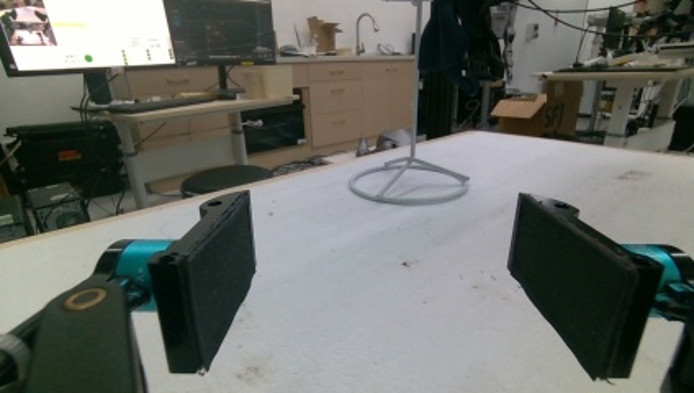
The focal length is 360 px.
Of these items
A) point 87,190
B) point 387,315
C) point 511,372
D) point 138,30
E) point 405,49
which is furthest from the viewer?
point 405,49

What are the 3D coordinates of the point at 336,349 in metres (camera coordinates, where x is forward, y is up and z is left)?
(0.177, -0.078, 0.005)

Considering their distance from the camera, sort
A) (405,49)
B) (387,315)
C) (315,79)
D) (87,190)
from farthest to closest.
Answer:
(405,49) → (315,79) → (87,190) → (387,315)

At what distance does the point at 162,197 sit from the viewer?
2311mm

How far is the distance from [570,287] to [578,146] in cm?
60.7

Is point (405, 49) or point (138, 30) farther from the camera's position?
point (405, 49)

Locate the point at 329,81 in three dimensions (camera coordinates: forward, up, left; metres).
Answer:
(3.024, 0.972, 0.137)

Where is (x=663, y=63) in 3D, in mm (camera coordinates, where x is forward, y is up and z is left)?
(1702, 638, -1535)

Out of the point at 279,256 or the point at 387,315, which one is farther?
the point at 279,256

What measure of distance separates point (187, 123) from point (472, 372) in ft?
8.328

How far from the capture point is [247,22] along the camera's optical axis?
5.953 ft

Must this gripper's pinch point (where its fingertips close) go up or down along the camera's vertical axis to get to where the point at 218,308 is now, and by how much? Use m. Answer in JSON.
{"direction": "down", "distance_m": 0.018}

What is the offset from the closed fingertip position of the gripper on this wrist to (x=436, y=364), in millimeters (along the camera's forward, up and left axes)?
(54, -73, -32)

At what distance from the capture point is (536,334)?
0.597 ft

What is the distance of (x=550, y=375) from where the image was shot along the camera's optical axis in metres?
0.158

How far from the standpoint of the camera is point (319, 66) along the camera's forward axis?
9.617ft

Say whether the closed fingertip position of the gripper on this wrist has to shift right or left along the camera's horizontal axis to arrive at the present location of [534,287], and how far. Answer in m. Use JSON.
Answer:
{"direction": "right", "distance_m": 0.037}

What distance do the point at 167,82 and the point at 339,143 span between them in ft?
4.871

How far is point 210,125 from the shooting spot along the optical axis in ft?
8.034

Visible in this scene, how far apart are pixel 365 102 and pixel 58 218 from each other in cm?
254.1

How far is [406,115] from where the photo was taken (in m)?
3.680

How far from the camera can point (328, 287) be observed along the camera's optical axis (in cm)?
22.8

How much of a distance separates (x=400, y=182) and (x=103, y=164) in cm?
245.7

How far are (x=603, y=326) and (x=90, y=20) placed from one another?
1.754 metres

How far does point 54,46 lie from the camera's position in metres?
1.263

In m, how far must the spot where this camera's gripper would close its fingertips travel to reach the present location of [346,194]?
0.280

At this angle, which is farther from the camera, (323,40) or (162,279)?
(323,40)
